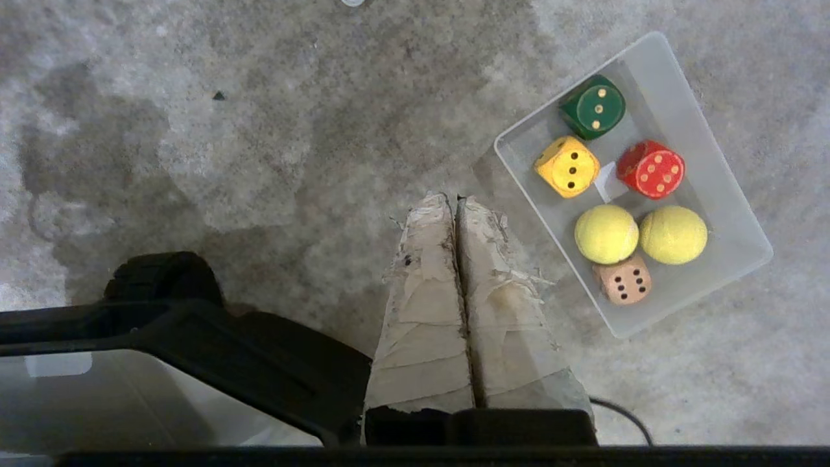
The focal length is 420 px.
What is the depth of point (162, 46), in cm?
45.2
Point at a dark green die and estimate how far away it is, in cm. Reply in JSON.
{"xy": [592, 107], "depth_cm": 40.2}
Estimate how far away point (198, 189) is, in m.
0.498
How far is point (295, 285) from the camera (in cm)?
52.8
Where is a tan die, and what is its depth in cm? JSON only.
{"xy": [623, 279], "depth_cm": 45.8}
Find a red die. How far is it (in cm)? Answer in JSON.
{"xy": [651, 169], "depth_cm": 42.3}
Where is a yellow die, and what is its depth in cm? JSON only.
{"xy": [567, 167], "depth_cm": 41.9}
